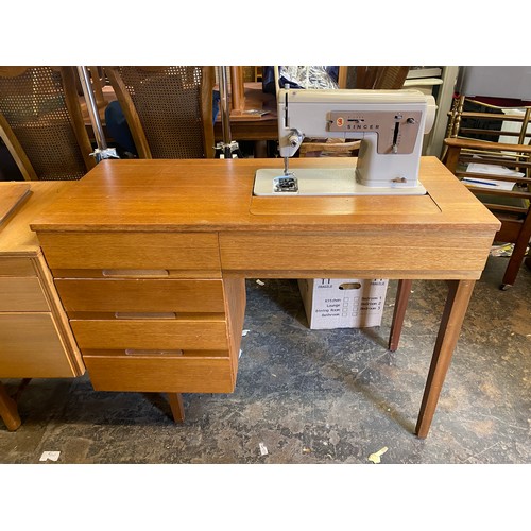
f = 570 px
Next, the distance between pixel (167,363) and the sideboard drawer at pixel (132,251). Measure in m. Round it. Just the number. 0.3
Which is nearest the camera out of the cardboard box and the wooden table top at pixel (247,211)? wooden table top
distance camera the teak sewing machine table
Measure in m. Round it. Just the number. 1.2
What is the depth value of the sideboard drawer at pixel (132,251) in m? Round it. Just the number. 1.2
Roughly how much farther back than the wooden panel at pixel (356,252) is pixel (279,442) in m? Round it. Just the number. 0.3
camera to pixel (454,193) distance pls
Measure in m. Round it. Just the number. 1.3
